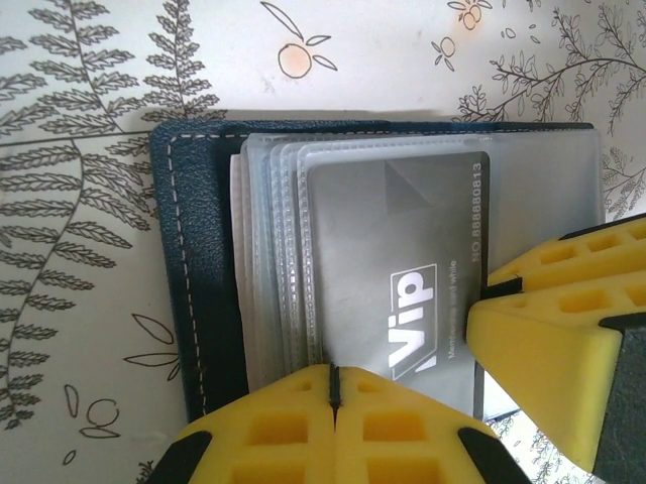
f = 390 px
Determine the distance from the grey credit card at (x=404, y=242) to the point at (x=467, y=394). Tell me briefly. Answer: About 5.7 cm, straight-line.
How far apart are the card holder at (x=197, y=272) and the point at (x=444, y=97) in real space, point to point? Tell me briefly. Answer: I get 8.8 cm.
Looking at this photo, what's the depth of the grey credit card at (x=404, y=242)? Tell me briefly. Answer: Maybe 9.7 cm.
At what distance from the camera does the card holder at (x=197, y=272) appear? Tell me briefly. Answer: It's about 8.3 cm away.
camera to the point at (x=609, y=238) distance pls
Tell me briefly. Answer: The depth is 11.3 cm.
